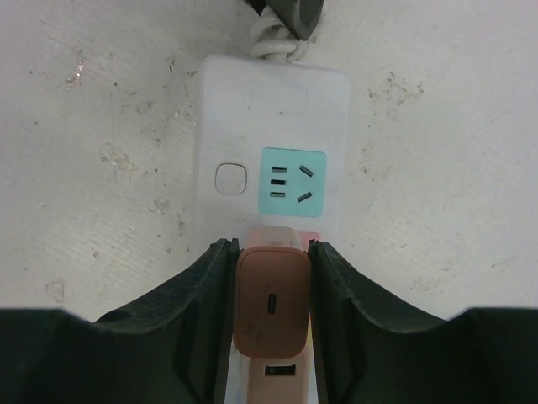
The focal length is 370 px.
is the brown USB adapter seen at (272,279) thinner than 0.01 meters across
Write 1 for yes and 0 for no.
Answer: 0
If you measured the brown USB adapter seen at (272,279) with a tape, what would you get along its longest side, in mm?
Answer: It's about 39 millimeters long.
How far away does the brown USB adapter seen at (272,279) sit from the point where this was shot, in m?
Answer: 0.124 meters.
